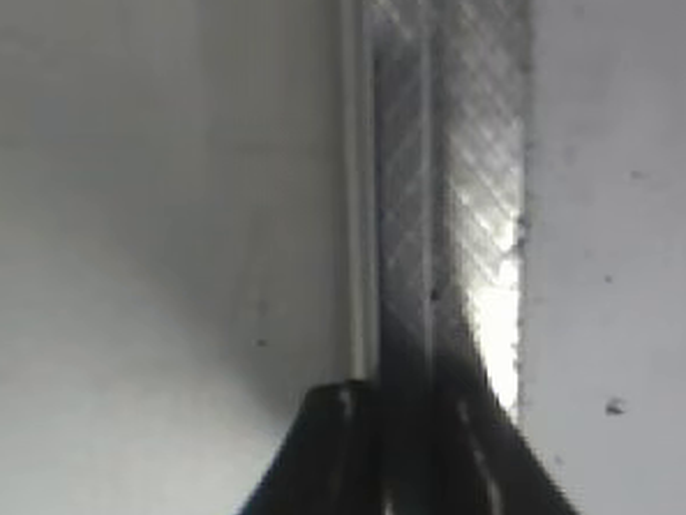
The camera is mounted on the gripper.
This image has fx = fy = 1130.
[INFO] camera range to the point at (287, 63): 0.104 metres
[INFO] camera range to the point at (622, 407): 0.122 metres
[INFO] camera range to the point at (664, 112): 0.108 metres
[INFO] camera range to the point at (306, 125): 0.106 metres
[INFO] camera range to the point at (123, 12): 0.099 metres
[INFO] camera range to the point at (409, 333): 0.110 metres
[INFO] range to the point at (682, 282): 0.116 metres
